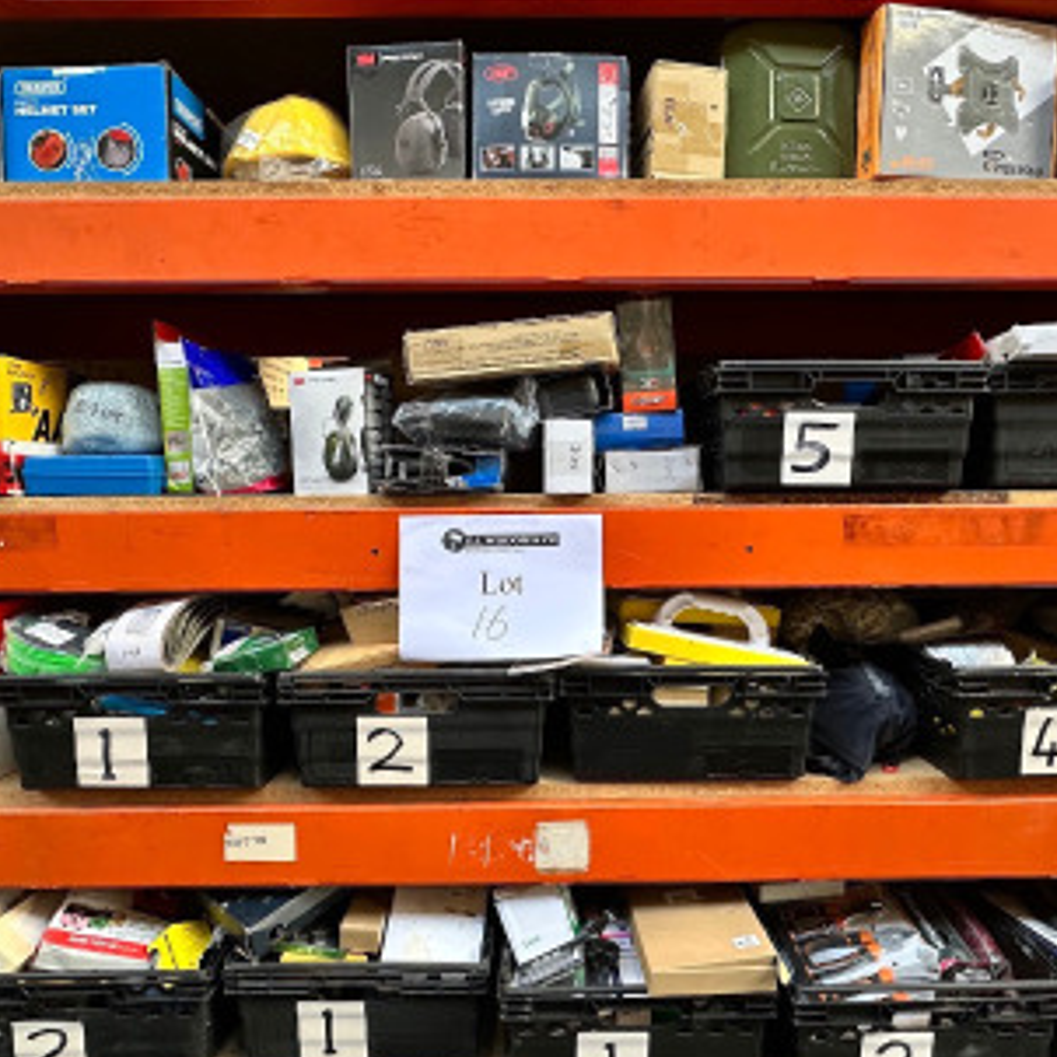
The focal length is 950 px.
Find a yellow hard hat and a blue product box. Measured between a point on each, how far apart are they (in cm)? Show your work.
Yellow hard hat: at (288, 141), depth ≈ 146.0 cm
Blue product box: at (106, 124), depth ≈ 144.4 cm
Difference in the image plane ≈ 27.1 cm
Depth difference = 146.0 - 144.4 = 1.6 cm
Distance = sqrt(difference in the image plane^2 + depth difference^2) = sqrt(27.1^2 + 1.6^2) = 27.1 cm
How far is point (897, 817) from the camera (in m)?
1.448
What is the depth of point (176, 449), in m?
1.470
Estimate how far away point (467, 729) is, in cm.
143.0
